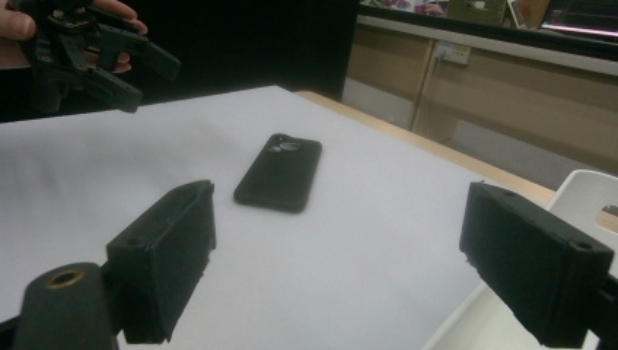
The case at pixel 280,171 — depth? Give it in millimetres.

382

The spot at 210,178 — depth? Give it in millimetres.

369

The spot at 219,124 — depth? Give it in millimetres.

502

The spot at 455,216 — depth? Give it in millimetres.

348

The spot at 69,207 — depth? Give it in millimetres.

304

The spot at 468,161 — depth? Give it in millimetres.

516

